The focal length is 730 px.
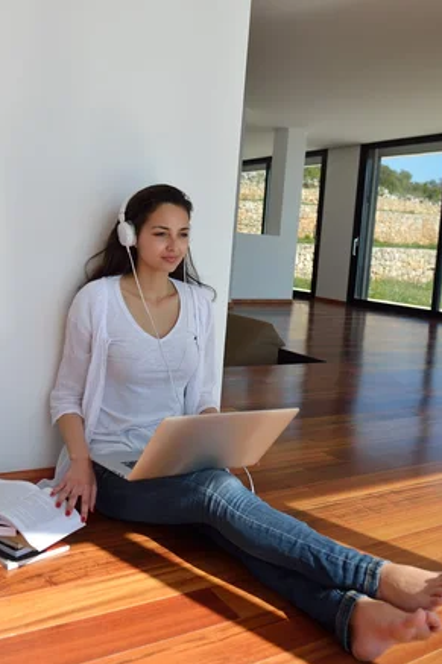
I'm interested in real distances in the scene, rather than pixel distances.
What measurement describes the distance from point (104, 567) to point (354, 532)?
735 millimetres

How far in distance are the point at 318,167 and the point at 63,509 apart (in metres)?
10.6

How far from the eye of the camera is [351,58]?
660 cm

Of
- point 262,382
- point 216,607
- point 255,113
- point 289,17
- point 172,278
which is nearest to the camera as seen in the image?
point 216,607

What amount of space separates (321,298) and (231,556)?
10.1 m

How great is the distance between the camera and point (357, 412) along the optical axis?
365cm

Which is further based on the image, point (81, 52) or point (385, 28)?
point (385, 28)

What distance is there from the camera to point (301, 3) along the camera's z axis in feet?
17.4

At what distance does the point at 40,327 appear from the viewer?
2178 millimetres

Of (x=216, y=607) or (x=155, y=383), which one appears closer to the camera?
(x=216, y=607)

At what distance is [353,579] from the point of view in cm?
143

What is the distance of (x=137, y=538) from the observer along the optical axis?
6.29 ft

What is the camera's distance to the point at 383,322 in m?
8.61

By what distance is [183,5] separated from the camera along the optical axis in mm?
2290

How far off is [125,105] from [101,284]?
597 mm

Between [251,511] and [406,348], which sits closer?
[251,511]

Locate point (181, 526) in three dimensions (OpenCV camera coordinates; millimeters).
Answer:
(-109, 536, 2012)

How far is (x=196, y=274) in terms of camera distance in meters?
2.34

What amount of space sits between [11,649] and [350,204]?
1025 centimetres

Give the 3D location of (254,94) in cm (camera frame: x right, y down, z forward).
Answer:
(39, -275, 836)

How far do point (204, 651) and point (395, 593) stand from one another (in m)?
0.39

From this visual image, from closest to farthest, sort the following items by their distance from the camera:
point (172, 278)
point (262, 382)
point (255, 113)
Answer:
1. point (172, 278)
2. point (262, 382)
3. point (255, 113)

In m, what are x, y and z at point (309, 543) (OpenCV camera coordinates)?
(0.18, 0.43, 1.48)
